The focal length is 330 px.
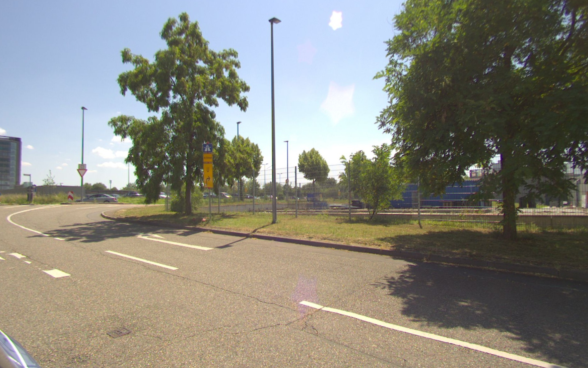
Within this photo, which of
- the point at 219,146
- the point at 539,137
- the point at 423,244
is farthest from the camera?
the point at 219,146

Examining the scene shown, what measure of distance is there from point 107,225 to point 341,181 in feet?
35.4

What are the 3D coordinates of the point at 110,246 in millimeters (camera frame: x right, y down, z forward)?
(-5218, 1716, 9327)

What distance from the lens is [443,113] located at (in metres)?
6.26

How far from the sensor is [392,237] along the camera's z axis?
9519 millimetres

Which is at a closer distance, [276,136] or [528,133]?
[528,133]

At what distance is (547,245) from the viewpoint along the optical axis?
771cm

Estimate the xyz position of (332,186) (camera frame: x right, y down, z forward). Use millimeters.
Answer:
(1472, 72, 12781)

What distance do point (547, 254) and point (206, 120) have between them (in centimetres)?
1321

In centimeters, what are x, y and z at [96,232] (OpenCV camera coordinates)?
(-744, 179, 1230)

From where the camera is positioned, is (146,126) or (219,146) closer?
(219,146)

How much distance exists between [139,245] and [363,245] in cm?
620

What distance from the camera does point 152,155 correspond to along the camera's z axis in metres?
14.6

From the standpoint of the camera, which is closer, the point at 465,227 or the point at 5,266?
the point at 5,266

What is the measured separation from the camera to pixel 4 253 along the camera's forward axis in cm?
812

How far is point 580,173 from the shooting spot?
254 inches

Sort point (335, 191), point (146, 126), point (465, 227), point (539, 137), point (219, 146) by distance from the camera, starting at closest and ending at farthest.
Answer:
point (539, 137) < point (465, 227) < point (335, 191) < point (219, 146) < point (146, 126)

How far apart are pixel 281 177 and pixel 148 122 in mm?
7481

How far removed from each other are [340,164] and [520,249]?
6.37 meters

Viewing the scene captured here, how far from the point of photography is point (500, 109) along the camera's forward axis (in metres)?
5.73

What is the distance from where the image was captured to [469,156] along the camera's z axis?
6.24 metres

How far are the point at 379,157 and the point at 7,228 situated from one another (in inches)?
595

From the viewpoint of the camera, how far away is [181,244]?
956 centimetres
